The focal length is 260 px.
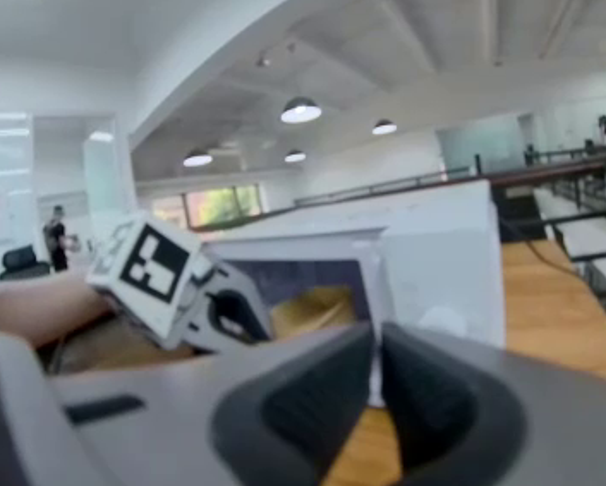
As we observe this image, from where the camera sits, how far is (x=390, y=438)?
10.42 inches

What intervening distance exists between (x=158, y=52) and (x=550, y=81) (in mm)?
6066

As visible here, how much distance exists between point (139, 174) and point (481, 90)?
262.53 inches

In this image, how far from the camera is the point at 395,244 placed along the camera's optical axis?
0.615 ft

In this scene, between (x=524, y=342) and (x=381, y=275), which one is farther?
(x=524, y=342)

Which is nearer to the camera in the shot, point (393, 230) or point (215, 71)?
point (393, 230)

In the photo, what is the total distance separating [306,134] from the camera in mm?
5388

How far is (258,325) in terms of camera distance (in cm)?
30.4

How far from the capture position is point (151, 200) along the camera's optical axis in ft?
16.314

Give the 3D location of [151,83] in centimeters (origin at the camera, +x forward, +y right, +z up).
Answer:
(218.1, -155.6, 145.2)

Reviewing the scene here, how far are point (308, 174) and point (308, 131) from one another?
953 mm

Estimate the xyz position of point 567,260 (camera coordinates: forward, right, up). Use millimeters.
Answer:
(434, 642, -72)

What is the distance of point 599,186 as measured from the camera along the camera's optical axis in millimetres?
1958

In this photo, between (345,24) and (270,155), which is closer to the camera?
(345,24)

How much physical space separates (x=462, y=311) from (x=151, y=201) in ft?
18.949

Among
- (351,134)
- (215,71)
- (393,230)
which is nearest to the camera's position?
(393,230)

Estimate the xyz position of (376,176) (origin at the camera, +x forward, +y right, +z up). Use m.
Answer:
(5.078, 1.504, 1.387)

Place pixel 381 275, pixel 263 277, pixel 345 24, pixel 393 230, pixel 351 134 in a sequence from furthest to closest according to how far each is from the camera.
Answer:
1. pixel 351 134
2. pixel 345 24
3. pixel 263 277
4. pixel 381 275
5. pixel 393 230

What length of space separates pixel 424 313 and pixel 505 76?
567.3 cm

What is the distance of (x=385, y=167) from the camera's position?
495.1cm

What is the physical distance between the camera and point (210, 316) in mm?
272

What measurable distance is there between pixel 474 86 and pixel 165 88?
5.036 m

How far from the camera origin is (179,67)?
1.809 metres
